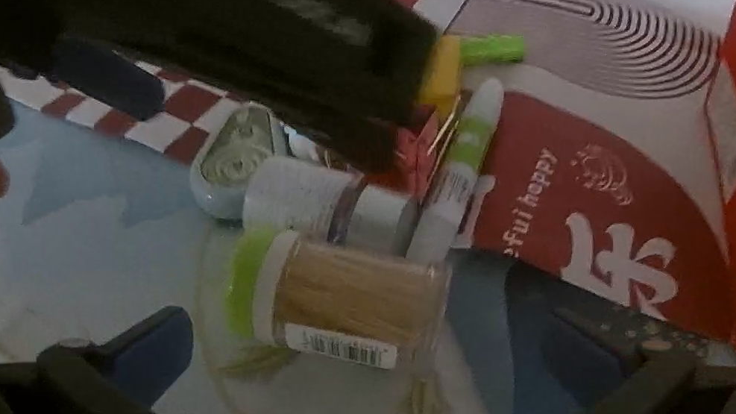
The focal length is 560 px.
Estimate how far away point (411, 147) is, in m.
0.258
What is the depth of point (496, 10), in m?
0.431
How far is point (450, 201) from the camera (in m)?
0.254
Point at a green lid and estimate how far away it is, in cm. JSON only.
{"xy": [250, 254], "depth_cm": 20.4}
